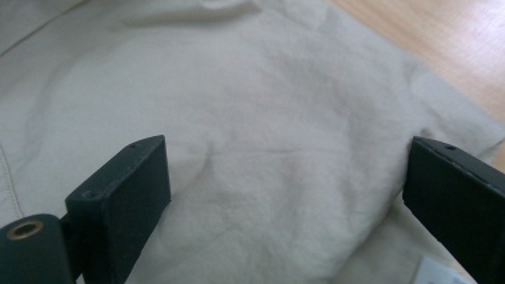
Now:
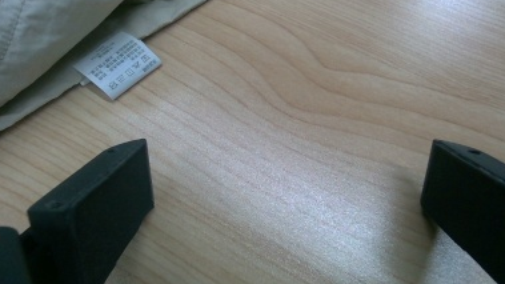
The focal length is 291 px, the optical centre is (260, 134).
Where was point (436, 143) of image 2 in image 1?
on the gripper
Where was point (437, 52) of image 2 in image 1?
out of view
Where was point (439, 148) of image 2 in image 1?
on the gripper
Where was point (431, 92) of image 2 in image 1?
out of view
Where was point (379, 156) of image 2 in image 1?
out of view
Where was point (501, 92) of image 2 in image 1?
out of view
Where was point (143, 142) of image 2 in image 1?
on the gripper
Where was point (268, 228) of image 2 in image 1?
out of view
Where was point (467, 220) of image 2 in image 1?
on the gripper
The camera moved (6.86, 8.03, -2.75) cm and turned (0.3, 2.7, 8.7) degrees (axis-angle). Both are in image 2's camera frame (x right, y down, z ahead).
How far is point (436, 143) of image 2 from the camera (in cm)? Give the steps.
In image 1: it moves with the camera, so can't triangulate
Depth by eye: about 8.0 cm
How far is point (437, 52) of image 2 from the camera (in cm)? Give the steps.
In image 1: out of view, so can't triangulate
Depth by eye: about 12.8 cm
